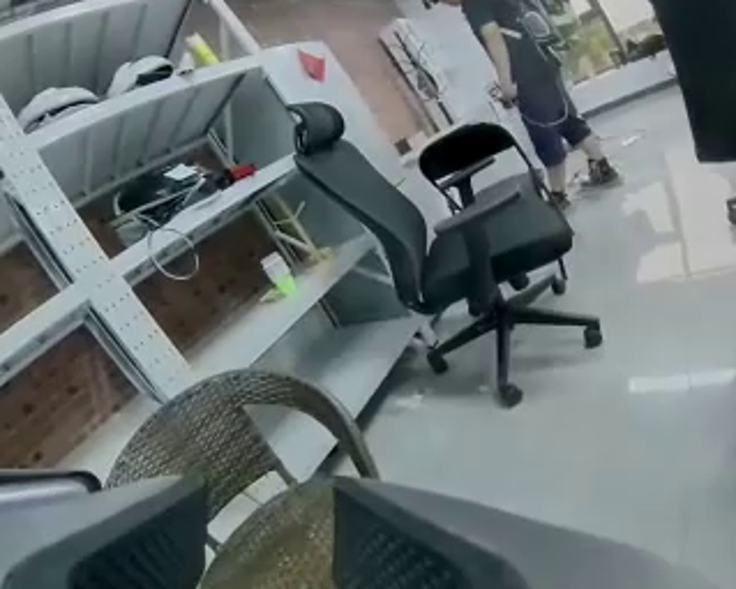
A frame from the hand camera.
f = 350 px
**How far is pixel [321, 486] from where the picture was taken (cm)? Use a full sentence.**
In this image, the depth of pixel [321, 486] is roughly 67 cm.

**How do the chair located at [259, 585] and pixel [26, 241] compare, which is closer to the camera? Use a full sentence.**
Out of the chair located at [259, 585] and pixel [26, 241], closest to the camera is the chair located at [259, 585].

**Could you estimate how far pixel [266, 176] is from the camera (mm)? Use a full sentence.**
Pixel [266, 176] sits 1109 mm from the camera.

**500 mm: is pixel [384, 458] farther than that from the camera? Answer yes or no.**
yes

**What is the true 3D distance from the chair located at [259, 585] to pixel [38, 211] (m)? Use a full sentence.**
The straight-line distance between the chair located at [259, 585] and pixel [38, 211] is 0.96 m.

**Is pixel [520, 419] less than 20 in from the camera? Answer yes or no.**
no

